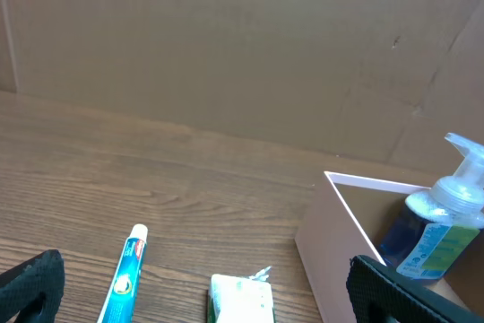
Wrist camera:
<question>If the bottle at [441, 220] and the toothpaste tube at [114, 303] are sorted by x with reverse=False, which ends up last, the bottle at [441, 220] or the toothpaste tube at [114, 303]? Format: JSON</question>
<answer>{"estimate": "the bottle"}</answer>
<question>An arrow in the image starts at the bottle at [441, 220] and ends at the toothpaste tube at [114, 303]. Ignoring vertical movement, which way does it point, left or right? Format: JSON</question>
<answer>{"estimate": "left"}</answer>
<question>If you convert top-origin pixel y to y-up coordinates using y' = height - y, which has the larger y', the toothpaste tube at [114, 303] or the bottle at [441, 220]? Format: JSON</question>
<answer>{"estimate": "the bottle"}</answer>
